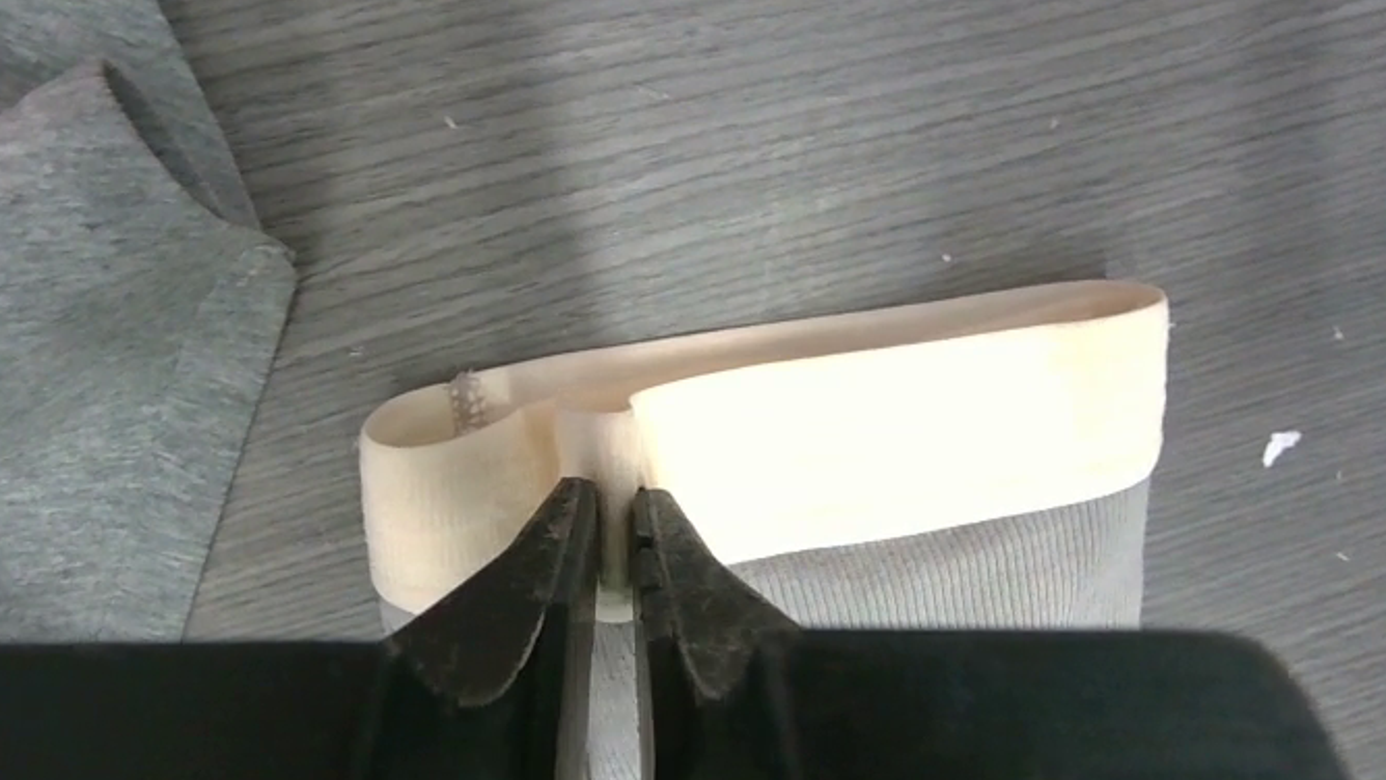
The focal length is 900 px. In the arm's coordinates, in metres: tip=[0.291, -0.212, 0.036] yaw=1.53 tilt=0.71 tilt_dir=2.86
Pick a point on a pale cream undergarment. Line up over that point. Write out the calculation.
Pale cream undergarment: at (860, 428)
Where the gripper would land: (609, 500)
Gap right in the picture ≈ 0.045 m
Gap up in the picture ≈ 0.010 m
Picture right, in the arm's axes = (cos(yaw), sin(yaw)) = (cos(1.53), sin(1.53)) = (0.041, 0.999)
Picture up, in the arm's axes = (-sin(yaw), cos(yaw)) = (-0.999, 0.041)
Move = gap right * picture right + gap up * picture up = 0.045 * (0.041, 0.999) + 0.010 * (-0.999, 0.041) = (-0.008, 0.045) m
Goal = tip + move = (0.291, -0.212) + (-0.008, 0.045) = (0.283, -0.167) m
Length of the move = sqrt((-0.008)^2 + 0.045^2) = 0.046 m
Lined up before moving (within 0.02 m)? 0.046 >= 0.02, so no
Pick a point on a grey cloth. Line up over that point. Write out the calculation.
Grey cloth: at (17, 310)
Where the gripper would land: (609, 500)
Gap right in the picture ≈ -0.076 m
Gap up in the picture ≈ 0.035 m
Picture right, in the arm's axes = (cos(yaw), sin(yaw)) = (cos(1.53), sin(1.53)) = (0.041, 0.999)
Picture up, in the arm's axes = (-sin(yaw), cos(yaw)) = (-0.999, 0.041)
Move = gap right * picture right + gap up * picture up = -0.076 * (0.041, 0.999) + 0.035 * (-0.999, 0.041) = (-0.038, -0.074) m
Goal = tip + move = (0.291, -0.212) + (-0.038, -0.074) = (0.253, -0.286) m
Length of the move = sqrt((-0.038)^2 + (-0.074)^2) = 0.083 m
Lined up before moving (within 0.02 m)? 0.083 >= 0.02, so no
